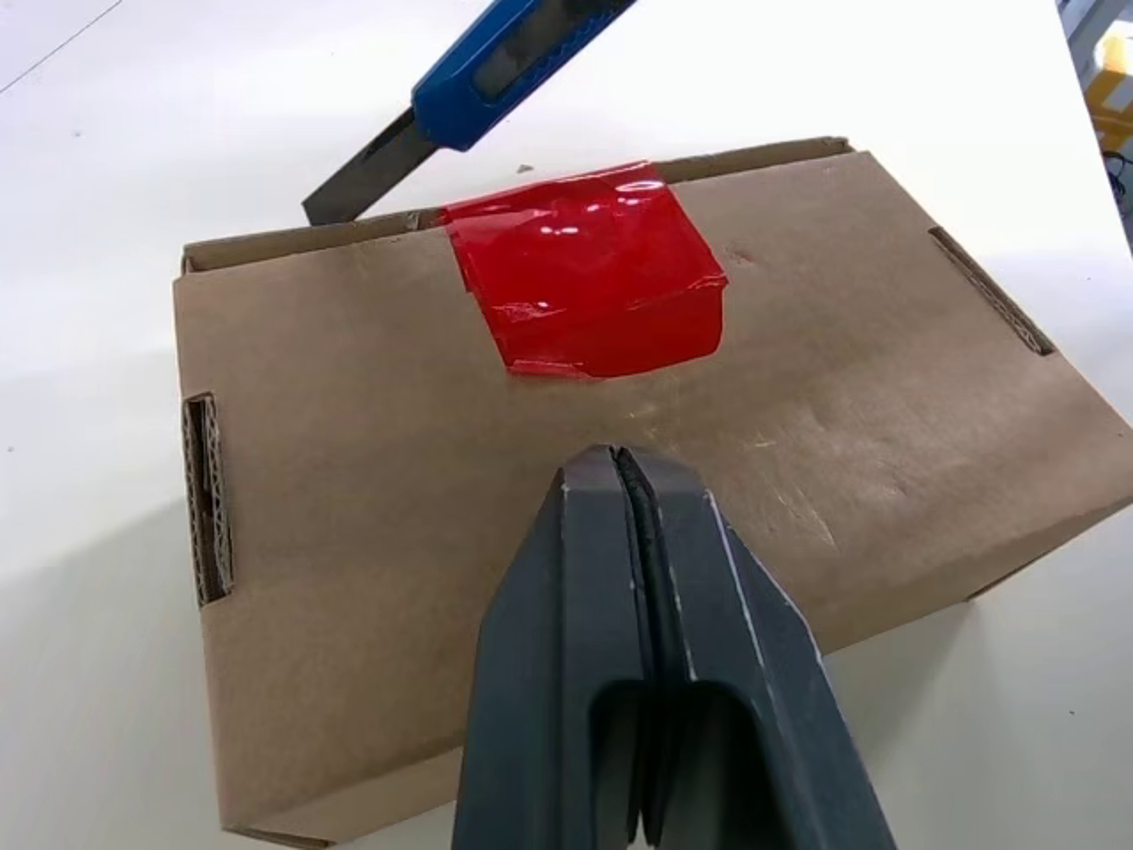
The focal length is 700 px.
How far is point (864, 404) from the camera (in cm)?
12.0
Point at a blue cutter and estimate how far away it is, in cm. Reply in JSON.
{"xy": [521, 39], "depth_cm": 10.9}
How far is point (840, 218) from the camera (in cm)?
14.6
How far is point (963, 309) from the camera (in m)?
0.13
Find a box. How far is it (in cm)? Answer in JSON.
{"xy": [887, 429], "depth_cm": 11.7}
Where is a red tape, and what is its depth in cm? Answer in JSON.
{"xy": [595, 282], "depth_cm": 12.7}
